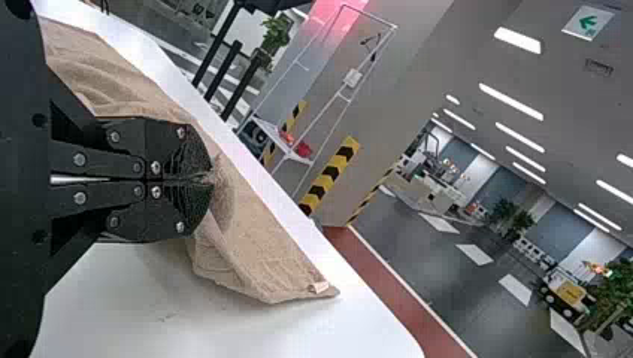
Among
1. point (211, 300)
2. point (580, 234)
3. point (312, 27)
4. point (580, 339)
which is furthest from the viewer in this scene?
point (580, 234)

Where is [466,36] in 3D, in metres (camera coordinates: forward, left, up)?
(2.435, -1.098, 1.069)

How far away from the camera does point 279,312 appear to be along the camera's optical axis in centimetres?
32.8

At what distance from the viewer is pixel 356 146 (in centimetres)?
241.8

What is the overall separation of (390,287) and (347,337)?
2469mm

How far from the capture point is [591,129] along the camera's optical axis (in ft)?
15.075

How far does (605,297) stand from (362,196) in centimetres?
691.9

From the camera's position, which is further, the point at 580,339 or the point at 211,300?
the point at 580,339

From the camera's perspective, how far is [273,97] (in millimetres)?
2895

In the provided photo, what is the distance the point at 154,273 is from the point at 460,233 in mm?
8541

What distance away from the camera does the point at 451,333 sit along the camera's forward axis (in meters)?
2.623

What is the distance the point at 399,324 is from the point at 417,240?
4379mm

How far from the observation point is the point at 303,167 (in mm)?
2585

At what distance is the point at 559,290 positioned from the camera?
6797 millimetres

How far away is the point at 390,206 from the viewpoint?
5.454 m

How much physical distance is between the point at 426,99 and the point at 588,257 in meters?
9.039

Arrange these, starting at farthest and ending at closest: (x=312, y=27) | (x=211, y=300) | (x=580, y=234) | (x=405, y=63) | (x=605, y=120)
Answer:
1. (x=580, y=234)
2. (x=605, y=120)
3. (x=312, y=27)
4. (x=405, y=63)
5. (x=211, y=300)

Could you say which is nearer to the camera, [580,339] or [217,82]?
[217,82]

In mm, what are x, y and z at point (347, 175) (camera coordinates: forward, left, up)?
(2609, -206, 19)

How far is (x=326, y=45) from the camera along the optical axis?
2.716 m

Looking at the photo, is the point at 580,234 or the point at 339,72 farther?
the point at 580,234

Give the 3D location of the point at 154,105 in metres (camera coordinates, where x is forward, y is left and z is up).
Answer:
(0.526, 0.273, 0.118)

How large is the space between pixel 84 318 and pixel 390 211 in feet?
16.766
